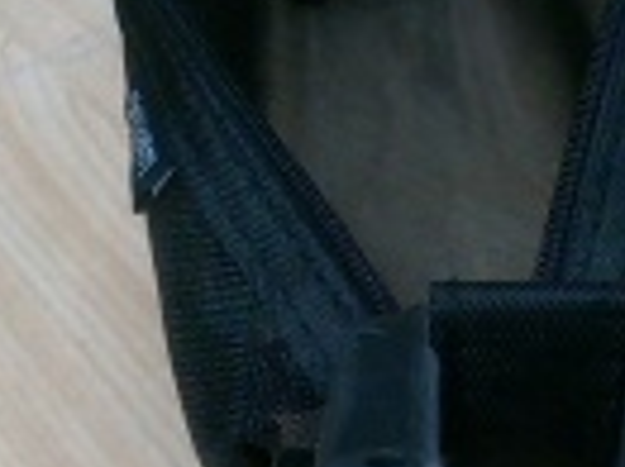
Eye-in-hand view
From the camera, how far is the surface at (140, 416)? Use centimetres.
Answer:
Approximately 19.3 cm
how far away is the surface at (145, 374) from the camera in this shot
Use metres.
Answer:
Approximately 0.201 m
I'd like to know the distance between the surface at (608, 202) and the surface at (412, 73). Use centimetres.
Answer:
Approximately 14.0 cm
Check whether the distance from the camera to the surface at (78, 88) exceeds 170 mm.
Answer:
Yes
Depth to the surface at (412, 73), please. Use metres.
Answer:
Approximately 0.256 m
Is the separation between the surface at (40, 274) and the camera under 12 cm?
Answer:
No
